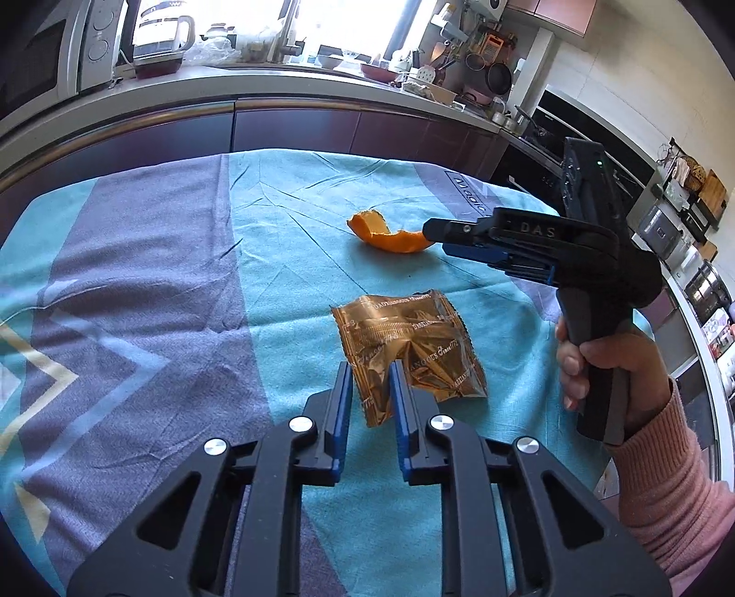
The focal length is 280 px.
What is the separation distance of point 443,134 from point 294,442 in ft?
3.69

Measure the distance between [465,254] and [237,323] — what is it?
0.603 ft

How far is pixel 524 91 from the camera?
4.156 ft

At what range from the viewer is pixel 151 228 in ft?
0.56

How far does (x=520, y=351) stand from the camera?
203 millimetres

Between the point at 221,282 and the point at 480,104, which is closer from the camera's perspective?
the point at 221,282

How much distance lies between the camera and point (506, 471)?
0.200 feet

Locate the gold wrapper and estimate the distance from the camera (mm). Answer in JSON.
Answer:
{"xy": [408, 349], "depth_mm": 132}

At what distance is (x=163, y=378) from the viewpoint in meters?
0.11

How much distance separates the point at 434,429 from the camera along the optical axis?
7.3 cm

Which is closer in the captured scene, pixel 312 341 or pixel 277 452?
pixel 277 452

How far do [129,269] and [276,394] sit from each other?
136 mm

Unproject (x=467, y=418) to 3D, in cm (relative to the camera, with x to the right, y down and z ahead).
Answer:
(5.9, 7.2, 15.1)

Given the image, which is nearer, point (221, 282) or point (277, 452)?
point (277, 452)

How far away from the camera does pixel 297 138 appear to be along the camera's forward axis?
0.55 meters

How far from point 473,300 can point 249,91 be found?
0.52m

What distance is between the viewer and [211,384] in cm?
12.0

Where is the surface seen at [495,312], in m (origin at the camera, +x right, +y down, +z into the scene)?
(0.108, 0.012, 0.226)
